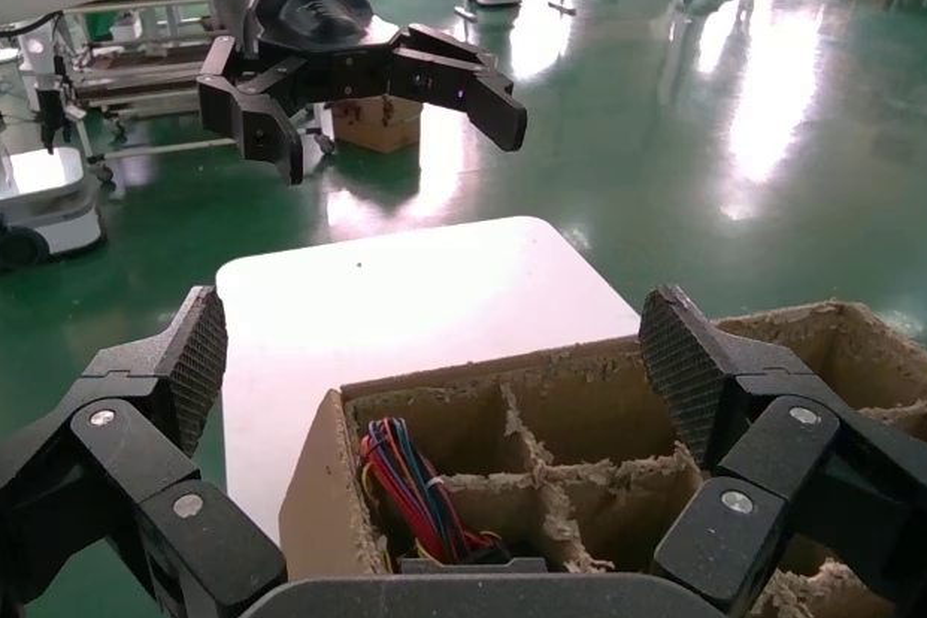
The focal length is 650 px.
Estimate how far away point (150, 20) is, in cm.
378.5
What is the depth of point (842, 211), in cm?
269.0
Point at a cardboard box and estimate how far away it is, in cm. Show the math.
Position in the image: (375, 121)
Edges: (333, 123), (420, 123)
Size in pixels = 420 - 333 = 87 px
Physical size ≈ 45.8 cm
Distance from the camera = focal length * physical size / size in pixels = 650 * 45.8 / 87 = 342.2 cm
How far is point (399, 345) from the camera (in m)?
0.859
